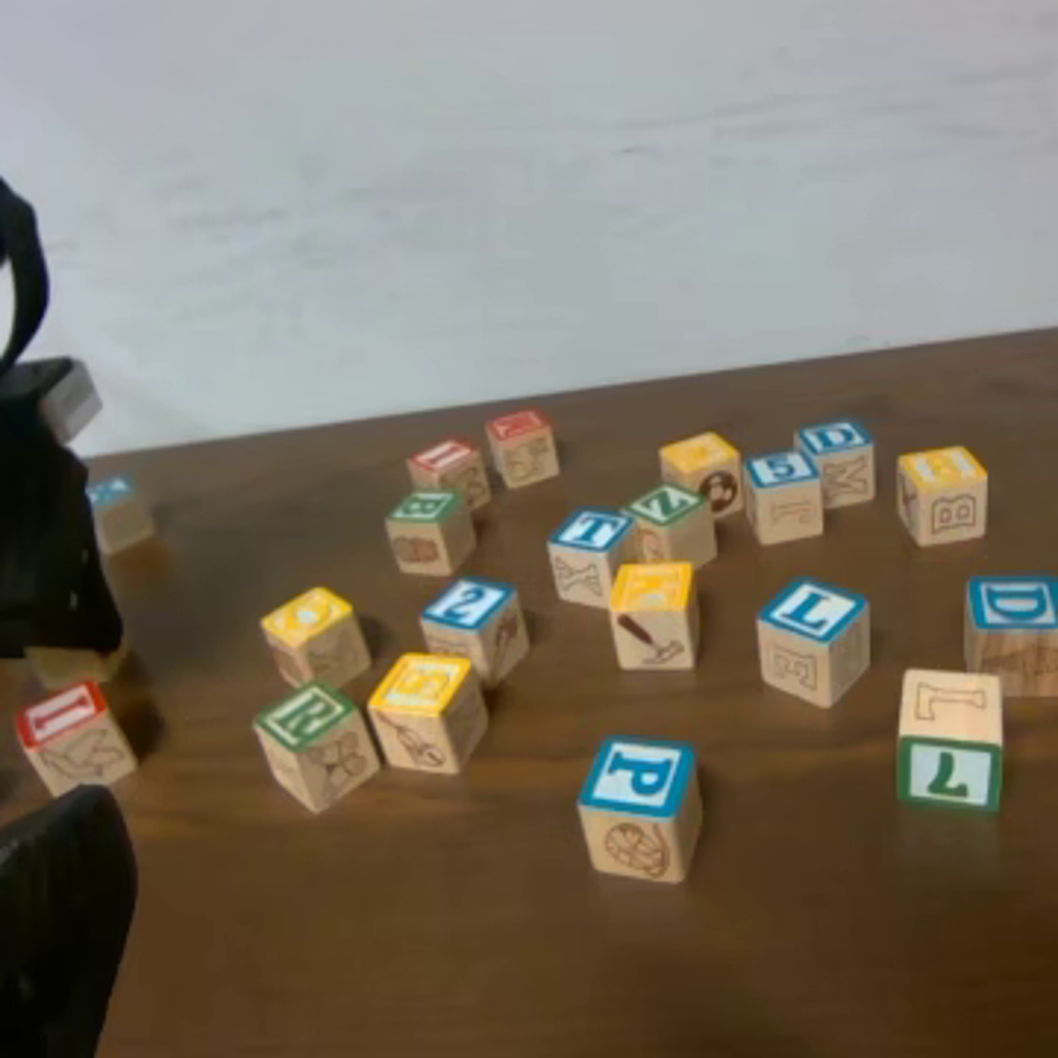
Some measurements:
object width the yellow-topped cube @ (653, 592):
3.2 cm
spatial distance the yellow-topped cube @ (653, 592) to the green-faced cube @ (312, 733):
13.4 cm
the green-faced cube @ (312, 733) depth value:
32.9 cm
